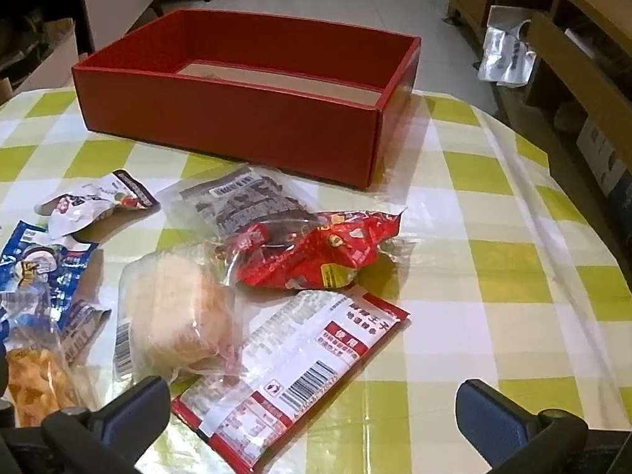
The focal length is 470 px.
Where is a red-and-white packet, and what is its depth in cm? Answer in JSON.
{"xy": [299, 355], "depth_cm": 25.6}
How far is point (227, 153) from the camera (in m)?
0.37
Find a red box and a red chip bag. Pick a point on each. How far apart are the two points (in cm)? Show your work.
Red box: at (295, 95), depth ≈ 31.0 cm
Red chip bag: at (323, 256), depth ≈ 27.9 cm
Gap across the image ≈ 11.6 cm
Depth gap = 31.0 − 27.9 = 3.1 cm
Distance = √(gap across the image² + depth gap²) = √(11.6² + 3.1²) = 12.0 cm
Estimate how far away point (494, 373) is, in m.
0.26
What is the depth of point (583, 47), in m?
0.53
